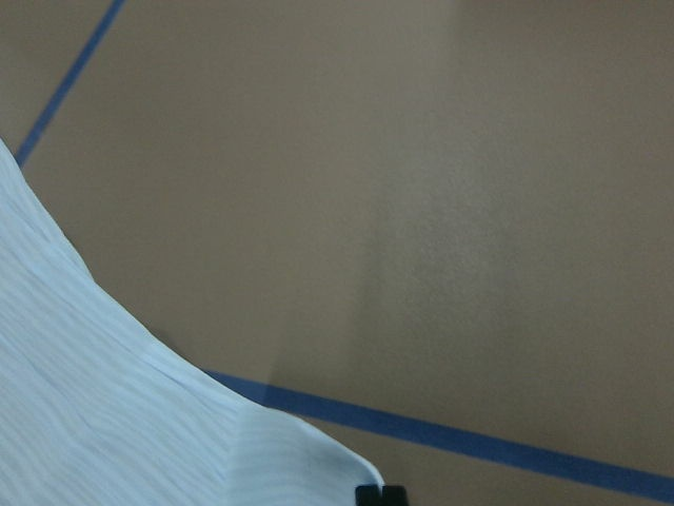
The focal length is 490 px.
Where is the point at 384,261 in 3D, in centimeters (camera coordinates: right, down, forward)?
(2.4, 0.5, 25.5)

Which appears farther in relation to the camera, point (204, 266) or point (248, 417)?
point (204, 266)

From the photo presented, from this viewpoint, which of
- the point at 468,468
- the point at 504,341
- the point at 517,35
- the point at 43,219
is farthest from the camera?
the point at 517,35

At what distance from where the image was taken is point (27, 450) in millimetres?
228

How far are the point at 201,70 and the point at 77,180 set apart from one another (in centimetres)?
10.9

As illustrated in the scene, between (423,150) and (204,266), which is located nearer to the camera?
(204,266)

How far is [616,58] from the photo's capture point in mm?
301

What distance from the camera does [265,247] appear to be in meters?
0.27

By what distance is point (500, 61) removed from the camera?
308 mm

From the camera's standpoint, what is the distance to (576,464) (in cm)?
20.5

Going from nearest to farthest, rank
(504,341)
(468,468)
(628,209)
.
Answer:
1. (468,468)
2. (504,341)
3. (628,209)

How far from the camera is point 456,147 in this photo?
283mm

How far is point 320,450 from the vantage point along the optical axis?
0.21 m

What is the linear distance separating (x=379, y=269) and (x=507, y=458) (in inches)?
4.10

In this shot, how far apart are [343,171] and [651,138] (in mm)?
174

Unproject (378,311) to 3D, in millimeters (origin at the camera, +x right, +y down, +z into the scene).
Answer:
(20, 30, 243)

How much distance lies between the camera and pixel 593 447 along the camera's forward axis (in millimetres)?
207

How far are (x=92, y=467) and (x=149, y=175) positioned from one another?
162 mm

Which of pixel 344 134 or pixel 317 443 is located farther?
pixel 344 134

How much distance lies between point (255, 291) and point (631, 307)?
0.18 metres

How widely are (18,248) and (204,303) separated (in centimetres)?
12.1

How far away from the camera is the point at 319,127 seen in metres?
0.30

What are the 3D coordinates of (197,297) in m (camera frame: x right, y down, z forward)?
(-0.074, 0.024, 0.256)
